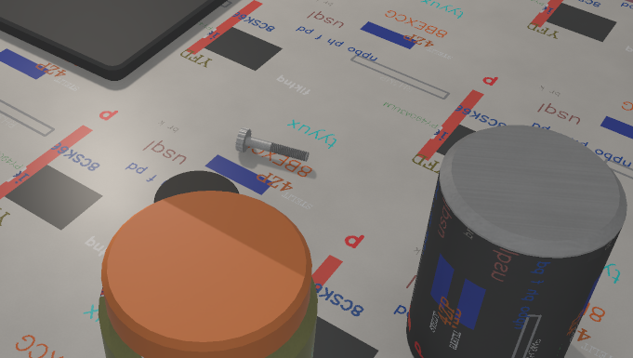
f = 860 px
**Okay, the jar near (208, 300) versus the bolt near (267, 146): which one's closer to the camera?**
The jar.

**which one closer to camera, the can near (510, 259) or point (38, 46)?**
The can near (510, 259).

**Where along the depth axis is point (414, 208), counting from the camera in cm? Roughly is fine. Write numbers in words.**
Forty-eight centimetres.

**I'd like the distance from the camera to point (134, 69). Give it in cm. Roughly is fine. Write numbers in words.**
Fifty-five centimetres.

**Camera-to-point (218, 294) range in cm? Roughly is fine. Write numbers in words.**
Twenty-six centimetres.

